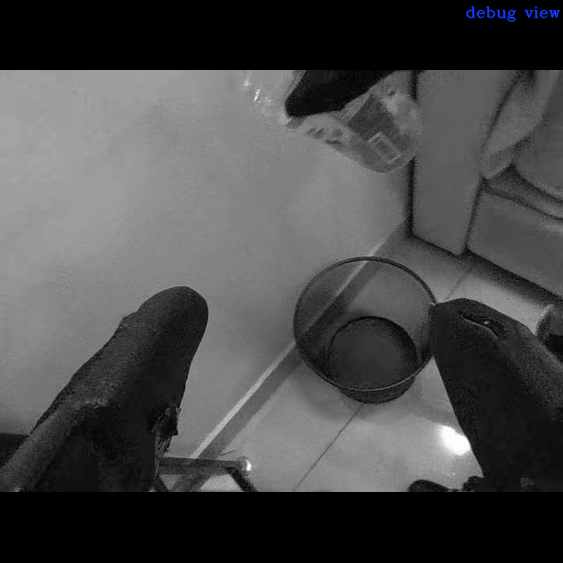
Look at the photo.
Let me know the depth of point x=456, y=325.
The distance from the camera to point x=456, y=325 comes out to 0.086 m.
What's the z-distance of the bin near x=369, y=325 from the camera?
In this image, the depth of the bin near x=369, y=325 is roughly 0.885 m.
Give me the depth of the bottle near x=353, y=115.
The distance from the camera to the bottle near x=353, y=115 comes out to 0.244 m.
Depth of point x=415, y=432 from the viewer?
In this image, the depth of point x=415, y=432 is roughly 0.777 m.
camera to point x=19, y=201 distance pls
Point x=19, y=201 is at a depth of 0.287 m.
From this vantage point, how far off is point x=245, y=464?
Point x=245, y=464 lies at roughly 0.822 m from the camera.
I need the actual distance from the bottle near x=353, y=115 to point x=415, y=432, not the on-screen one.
The straight-line distance between the bottle near x=353, y=115 and point x=415, y=432 is 0.733 m.
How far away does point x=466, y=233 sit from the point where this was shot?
From where the picture was taken, point x=466, y=233 is about 0.847 m away.
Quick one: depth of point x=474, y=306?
The photo places point x=474, y=306 at a depth of 0.087 m.
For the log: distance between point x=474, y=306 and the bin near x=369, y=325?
The vector from point x=474, y=306 to the bin near x=369, y=325 has a length of 0.821 m.
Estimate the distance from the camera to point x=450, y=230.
The camera is separated from point x=450, y=230 by 0.855 m.
